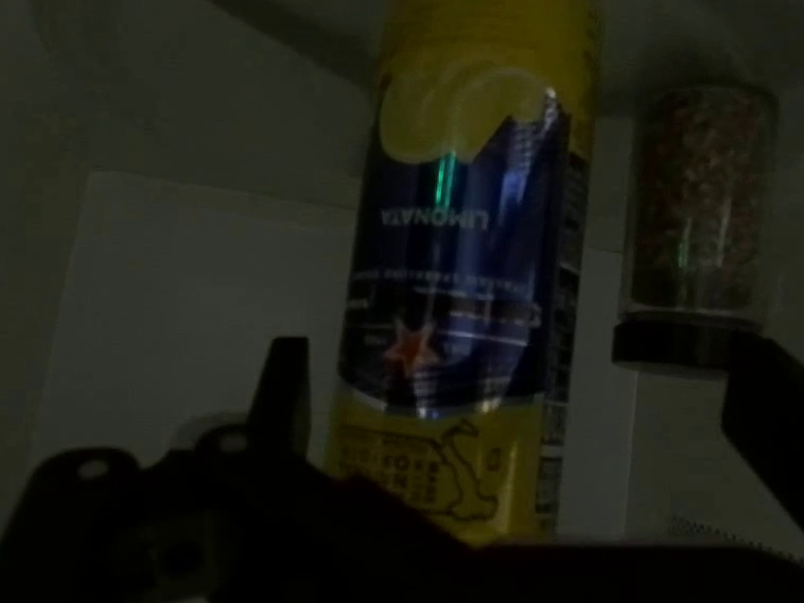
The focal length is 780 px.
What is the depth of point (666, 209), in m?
0.237
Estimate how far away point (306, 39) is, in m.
0.250
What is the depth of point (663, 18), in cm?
20.4
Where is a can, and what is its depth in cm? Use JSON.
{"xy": [461, 237], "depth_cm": 17.1}
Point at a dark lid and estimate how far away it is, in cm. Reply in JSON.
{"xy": [685, 342], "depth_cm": 22.7}
